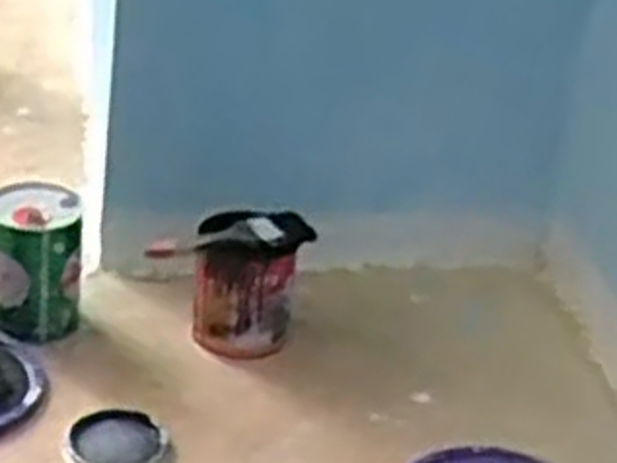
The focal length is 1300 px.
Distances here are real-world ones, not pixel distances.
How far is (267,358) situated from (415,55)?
0.344 metres

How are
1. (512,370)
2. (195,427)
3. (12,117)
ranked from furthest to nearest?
(12,117) > (512,370) > (195,427)

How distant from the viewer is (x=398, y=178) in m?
1.535

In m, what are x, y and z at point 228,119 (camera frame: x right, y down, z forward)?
(-0.095, -0.133, 1.547)

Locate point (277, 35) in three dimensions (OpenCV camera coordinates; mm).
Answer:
(-34, -213, 1416)

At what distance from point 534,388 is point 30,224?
1.805 feet

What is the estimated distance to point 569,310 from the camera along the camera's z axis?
4.932 ft

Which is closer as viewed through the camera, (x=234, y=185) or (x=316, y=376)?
(x=316, y=376)

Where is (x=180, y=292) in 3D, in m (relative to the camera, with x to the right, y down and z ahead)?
(-0.145, 0.070, 1.473)

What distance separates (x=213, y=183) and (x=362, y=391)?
1.372 feet

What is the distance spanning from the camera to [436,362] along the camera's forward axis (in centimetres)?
142.1

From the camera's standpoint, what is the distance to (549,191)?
147.6cm

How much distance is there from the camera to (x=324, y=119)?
4.918ft

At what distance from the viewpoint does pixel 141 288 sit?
1479mm

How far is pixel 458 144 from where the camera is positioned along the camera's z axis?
145.2 cm

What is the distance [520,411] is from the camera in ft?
4.451

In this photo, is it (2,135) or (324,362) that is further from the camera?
(2,135)

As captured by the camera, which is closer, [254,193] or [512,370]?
[512,370]

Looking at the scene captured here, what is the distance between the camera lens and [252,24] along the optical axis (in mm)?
1417

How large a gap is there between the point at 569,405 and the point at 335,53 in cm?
44.0

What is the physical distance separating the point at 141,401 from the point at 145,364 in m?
0.055

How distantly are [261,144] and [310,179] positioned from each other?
0.075 metres

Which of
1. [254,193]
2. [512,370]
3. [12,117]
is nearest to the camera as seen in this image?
[512,370]
